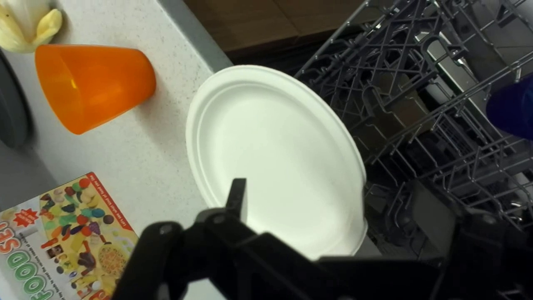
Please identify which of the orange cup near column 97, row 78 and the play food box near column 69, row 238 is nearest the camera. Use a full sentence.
Of the orange cup near column 97, row 78 and the play food box near column 69, row 238, the one in front from the camera's view is the orange cup.
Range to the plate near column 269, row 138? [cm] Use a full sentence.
Along the camera's viewing axis, the plate near column 269, row 138 is 24.2 cm out.
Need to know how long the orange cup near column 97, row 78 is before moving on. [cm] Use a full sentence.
The length of the orange cup near column 97, row 78 is about 9.8 cm.
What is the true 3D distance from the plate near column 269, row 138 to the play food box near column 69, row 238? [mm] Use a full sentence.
The distance from the plate near column 269, row 138 to the play food box near column 69, row 238 is 396 mm.
